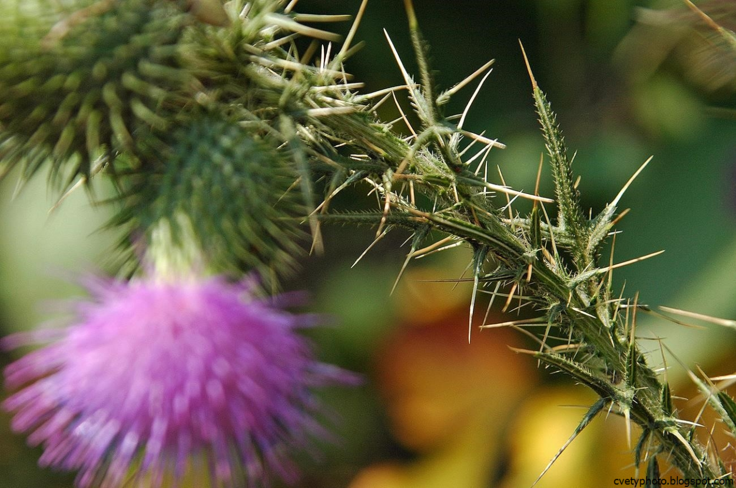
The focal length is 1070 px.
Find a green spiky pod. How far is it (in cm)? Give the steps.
Pixel: (221, 196)
Opposite edges: (149, 156), (301, 249)
Apparent size = √((301 − 149)² + (249 − 156)²) = 178 px
Actual size ≈ 2.3 cm
Depth = focal length × actual size ÷ apparent size = 1070 × 2.3 ÷ 178 = 13.8 cm
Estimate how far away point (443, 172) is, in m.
0.141
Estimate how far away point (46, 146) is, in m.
0.140
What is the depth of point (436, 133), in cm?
13.5
